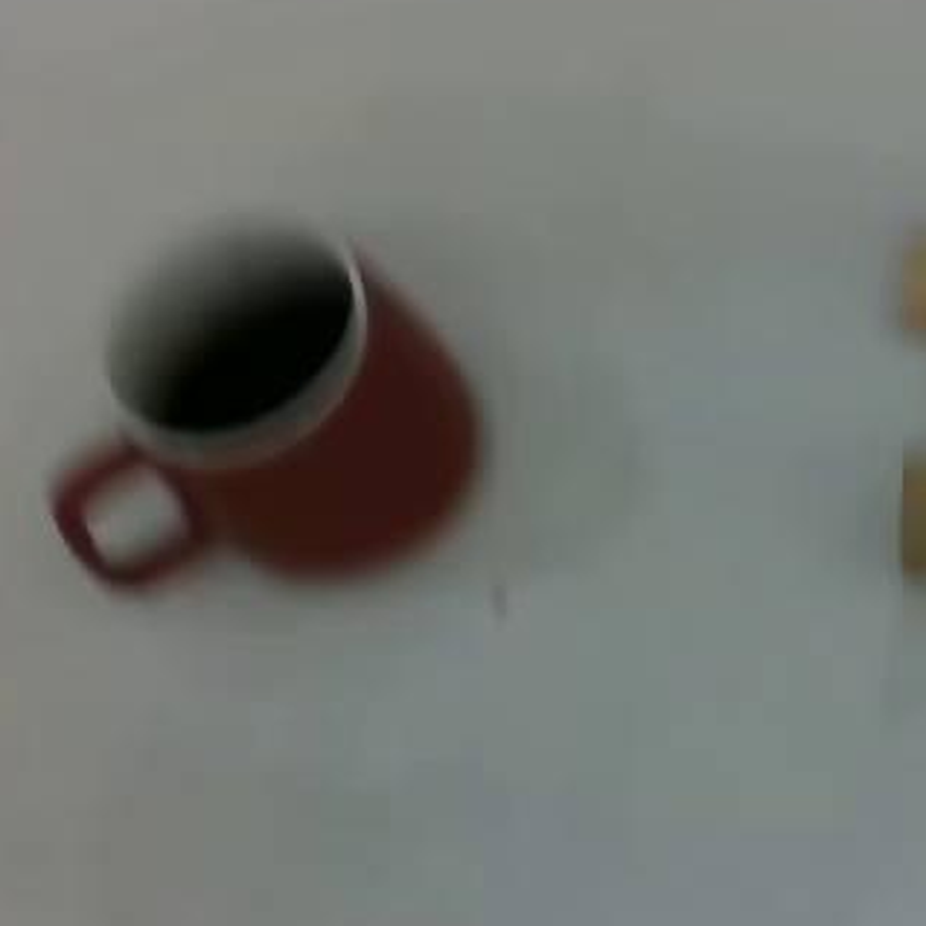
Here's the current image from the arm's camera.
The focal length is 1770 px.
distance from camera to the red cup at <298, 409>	46.6 centimeters
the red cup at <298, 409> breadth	10.4 centimeters
